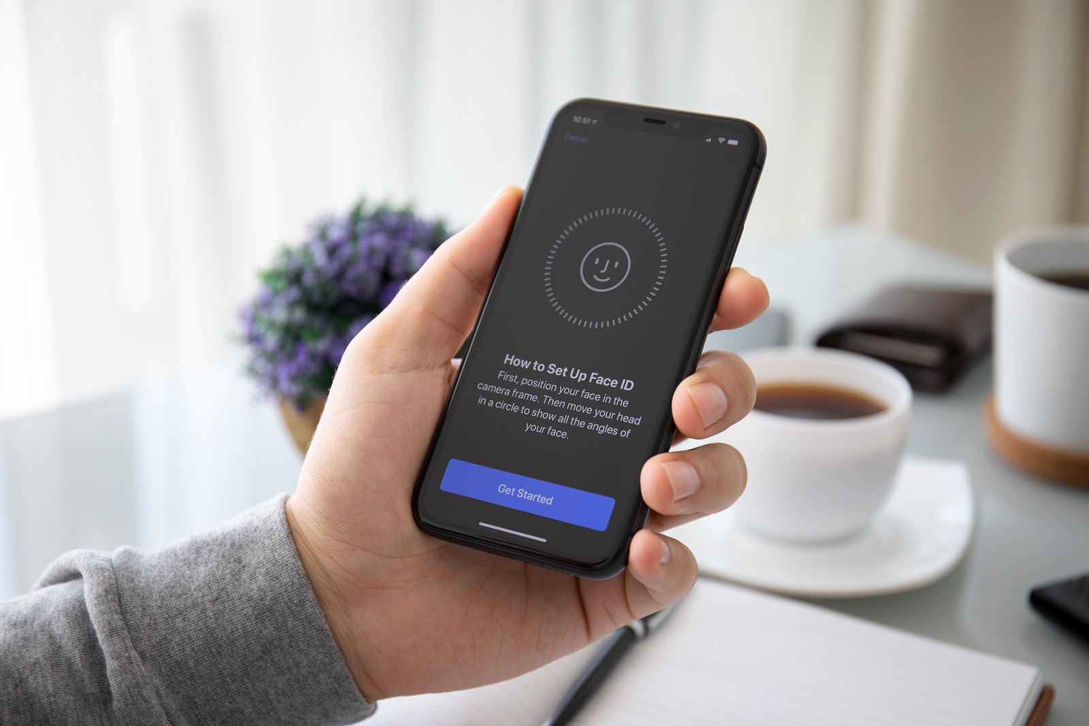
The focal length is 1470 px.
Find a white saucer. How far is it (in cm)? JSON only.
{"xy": [862, 556], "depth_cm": 64.4}
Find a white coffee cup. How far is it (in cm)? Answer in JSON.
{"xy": [820, 452], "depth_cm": 61.6}
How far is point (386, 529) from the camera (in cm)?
55.0
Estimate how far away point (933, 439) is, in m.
0.77
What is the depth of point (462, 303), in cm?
58.4
